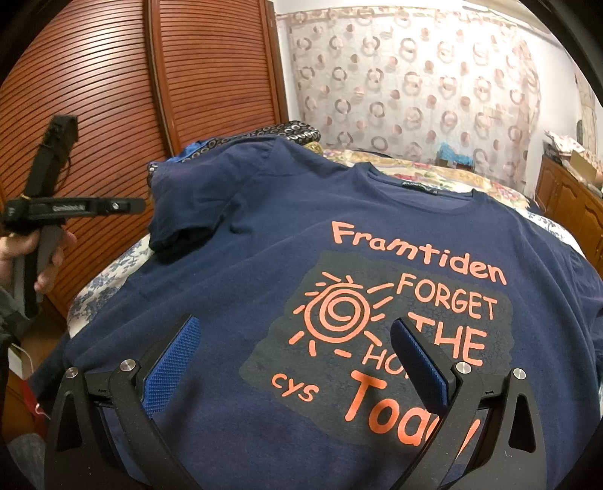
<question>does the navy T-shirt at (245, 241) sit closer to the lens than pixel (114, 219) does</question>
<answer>Yes.</answer>
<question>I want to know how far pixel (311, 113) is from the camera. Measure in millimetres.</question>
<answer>About 1980 millimetres.</answer>
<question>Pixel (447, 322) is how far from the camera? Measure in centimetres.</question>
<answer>About 14.2 centimetres.</answer>
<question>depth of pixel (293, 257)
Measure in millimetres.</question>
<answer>About 233 millimetres.</answer>
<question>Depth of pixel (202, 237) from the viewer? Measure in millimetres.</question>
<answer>About 274 millimetres.</answer>
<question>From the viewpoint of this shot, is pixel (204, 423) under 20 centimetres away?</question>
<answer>Yes.</answer>
